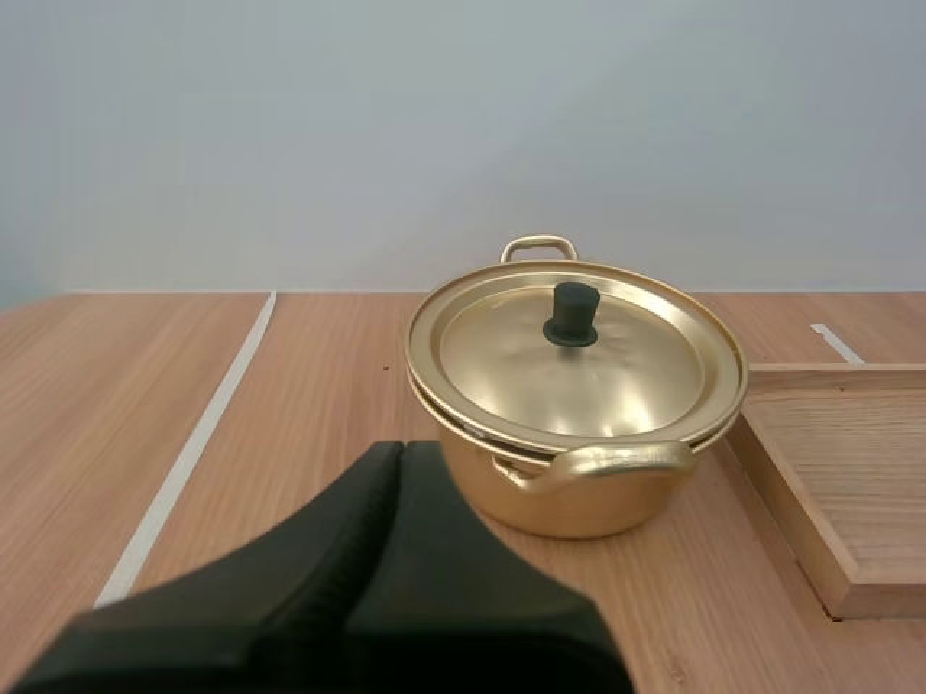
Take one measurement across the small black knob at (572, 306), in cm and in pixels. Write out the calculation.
Actual size: about 3.3 cm
Edges: (568, 346), (575, 282)
Size in the image = sqrt((575 - 568)^2 + (346 - 282)^2) = 64 px
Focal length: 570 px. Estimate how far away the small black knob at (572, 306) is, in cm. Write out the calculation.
Depth = focal length * actual size / size in the image = 570 * 3.3 / 64 = 29.4 cm
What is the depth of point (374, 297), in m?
0.503
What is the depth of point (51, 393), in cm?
37.1
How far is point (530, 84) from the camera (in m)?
0.413
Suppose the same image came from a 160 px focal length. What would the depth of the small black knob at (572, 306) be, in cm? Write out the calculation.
Depth = focal length * actual size / size in the image = 160 * 3.3 / 64 = 8.2 cm
